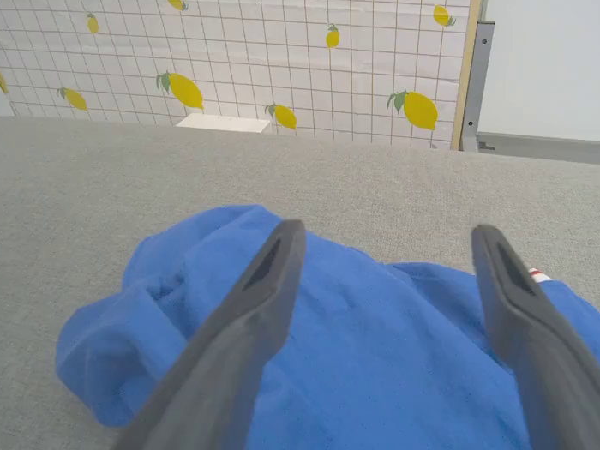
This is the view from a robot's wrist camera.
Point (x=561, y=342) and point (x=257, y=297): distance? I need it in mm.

57mm.

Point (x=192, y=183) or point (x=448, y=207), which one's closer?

Point (x=448, y=207).

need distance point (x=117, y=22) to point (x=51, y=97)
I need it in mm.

308mm.

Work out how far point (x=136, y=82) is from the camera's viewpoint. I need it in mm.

997mm.

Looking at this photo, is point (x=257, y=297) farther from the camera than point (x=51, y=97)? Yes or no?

No.

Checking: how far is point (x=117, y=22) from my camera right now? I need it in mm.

919mm.

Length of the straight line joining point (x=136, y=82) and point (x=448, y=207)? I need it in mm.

869mm.

